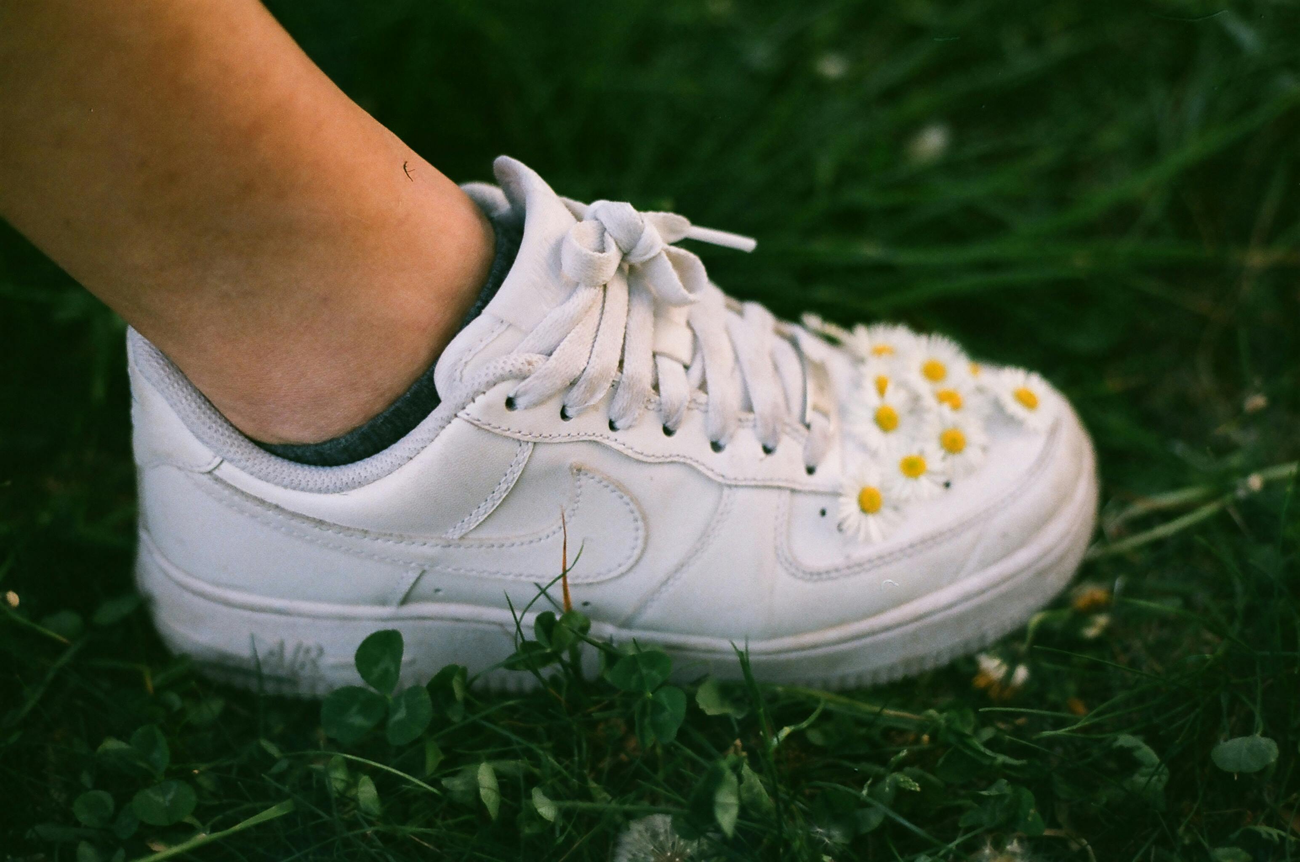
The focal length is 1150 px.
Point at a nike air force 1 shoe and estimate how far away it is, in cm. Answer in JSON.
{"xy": [630, 476], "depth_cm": 32.7}
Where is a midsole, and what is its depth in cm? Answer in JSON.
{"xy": [816, 640], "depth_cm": 35.0}
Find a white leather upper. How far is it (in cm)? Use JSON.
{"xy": [605, 494], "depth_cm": 32.7}
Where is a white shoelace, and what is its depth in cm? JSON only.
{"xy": [661, 334], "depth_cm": 33.7}
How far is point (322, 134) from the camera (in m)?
0.28
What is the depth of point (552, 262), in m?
0.31
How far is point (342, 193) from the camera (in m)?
0.28
